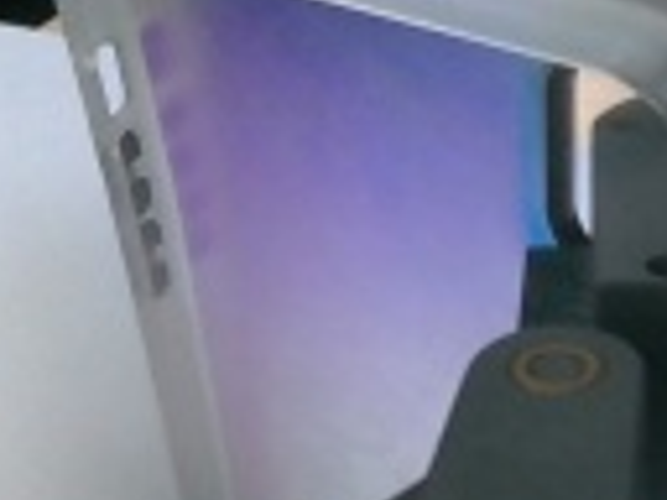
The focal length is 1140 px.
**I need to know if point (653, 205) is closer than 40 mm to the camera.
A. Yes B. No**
B

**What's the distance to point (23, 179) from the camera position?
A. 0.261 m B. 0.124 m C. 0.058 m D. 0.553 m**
D

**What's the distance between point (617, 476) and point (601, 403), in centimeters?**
0.7 cm

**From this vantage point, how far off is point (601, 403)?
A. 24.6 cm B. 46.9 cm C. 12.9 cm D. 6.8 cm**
D

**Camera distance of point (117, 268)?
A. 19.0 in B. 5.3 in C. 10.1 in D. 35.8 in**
A

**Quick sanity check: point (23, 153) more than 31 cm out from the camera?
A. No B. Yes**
B

